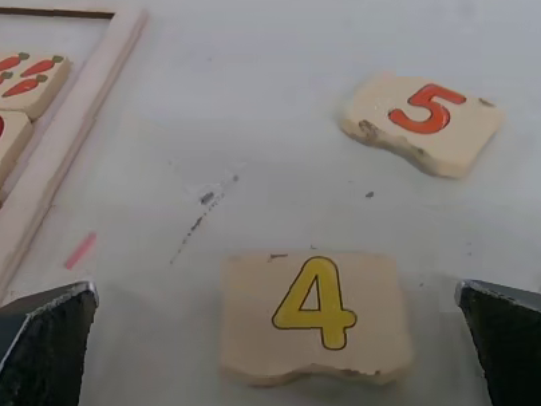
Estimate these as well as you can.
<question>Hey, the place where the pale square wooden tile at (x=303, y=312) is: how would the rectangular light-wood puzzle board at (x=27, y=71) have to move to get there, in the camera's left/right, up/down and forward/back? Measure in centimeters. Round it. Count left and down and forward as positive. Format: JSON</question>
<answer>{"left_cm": -7, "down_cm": 7, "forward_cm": -5}</answer>
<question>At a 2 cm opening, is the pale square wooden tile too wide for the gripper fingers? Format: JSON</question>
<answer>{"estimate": true}</answer>
